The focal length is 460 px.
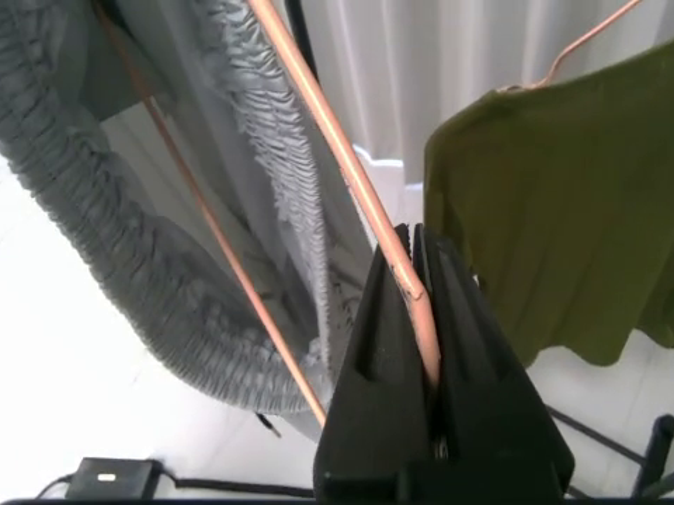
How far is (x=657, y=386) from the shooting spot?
105.2 centimetres

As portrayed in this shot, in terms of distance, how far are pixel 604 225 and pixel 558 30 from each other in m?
0.692

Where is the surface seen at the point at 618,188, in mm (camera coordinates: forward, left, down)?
(448, -294, -67)

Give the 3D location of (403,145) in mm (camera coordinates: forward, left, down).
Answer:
(1520, -227, -364)

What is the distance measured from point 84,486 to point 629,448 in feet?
4.273

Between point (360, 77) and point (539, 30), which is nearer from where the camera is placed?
point (539, 30)

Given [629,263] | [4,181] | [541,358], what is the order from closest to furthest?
[629,263] → [541,358] → [4,181]

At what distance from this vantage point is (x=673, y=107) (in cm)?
37.7

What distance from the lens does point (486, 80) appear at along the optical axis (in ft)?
3.896

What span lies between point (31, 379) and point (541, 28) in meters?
1.678

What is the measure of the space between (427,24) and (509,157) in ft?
3.095

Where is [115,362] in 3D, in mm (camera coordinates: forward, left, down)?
(1397, 655, 328)

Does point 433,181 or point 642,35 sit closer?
point 433,181

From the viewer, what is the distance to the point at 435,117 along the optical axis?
1412mm

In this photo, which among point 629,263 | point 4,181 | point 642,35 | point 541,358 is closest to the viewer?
point 629,263

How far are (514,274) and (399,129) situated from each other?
3.457 ft

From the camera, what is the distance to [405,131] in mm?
1472

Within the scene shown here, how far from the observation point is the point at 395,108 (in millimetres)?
1441

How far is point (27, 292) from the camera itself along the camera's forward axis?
5.333 feet

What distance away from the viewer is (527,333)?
0.651 meters

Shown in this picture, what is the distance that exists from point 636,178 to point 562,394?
82.9cm

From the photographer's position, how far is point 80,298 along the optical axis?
1.578 metres

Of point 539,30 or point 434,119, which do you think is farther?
point 434,119
